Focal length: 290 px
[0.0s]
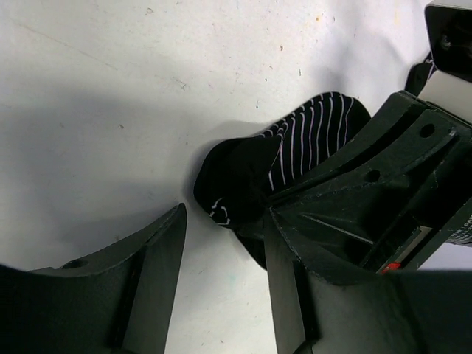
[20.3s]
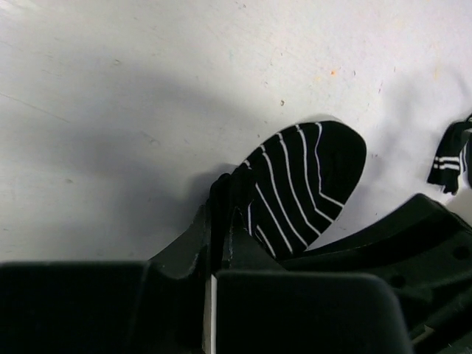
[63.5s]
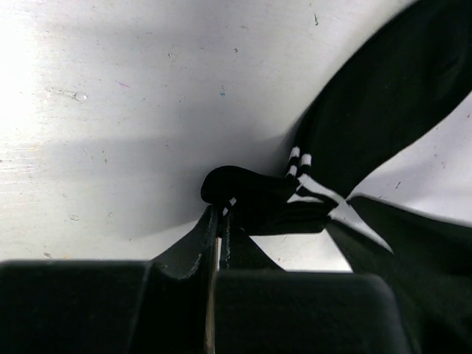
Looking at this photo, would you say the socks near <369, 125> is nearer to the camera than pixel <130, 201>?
No.

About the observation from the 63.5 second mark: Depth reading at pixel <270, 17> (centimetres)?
Approximately 10.7 centimetres.

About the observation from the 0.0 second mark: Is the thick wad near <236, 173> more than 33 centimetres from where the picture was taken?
No.

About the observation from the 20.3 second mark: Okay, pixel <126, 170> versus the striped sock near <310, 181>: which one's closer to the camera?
Pixel <126, 170>.

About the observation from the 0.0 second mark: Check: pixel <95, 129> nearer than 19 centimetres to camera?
Yes.

